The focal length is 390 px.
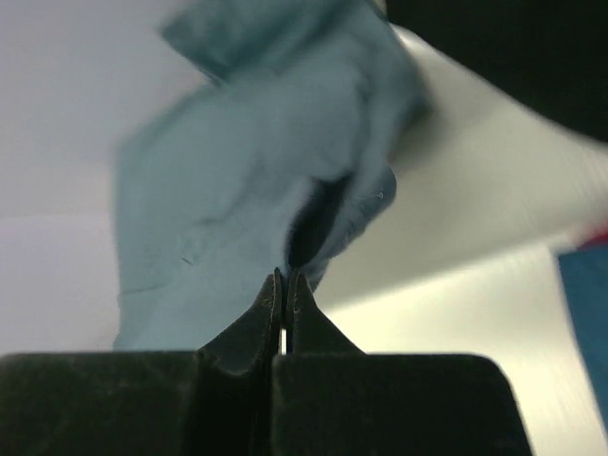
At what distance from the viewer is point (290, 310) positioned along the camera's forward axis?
10.5 centimetres

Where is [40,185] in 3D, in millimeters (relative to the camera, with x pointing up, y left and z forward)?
(78, 479, 694)

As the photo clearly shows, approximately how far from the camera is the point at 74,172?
0.688 m

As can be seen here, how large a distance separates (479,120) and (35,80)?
48.0 centimetres

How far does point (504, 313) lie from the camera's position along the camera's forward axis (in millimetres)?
318

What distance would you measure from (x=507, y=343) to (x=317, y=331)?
29.4cm

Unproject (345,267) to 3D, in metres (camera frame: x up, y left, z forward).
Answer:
(-0.045, -0.047, 0.441)

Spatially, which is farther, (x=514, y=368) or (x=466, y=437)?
(x=514, y=368)

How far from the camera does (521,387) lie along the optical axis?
0.314 metres

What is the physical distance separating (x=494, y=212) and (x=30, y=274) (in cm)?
86.4

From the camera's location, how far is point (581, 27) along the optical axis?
0.197 m

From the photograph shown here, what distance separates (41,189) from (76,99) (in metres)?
0.306

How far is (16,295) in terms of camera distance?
756 mm

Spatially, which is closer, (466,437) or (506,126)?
(466,437)

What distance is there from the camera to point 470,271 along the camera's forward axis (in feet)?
1.103

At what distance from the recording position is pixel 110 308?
2.805ft

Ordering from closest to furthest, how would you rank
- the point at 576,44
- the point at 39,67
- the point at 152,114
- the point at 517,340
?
the point at 576,44
the point at 517,340
the point at 39,67
the point at 152,114

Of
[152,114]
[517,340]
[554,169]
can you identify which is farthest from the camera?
[152,114]

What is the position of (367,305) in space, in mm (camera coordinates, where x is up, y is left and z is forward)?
(-86, -70, 422)

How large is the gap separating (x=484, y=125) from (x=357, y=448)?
0.338 m

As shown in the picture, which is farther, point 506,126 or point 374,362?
point 506,126

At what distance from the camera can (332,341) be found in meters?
0.083

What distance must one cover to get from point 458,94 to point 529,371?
0.238m
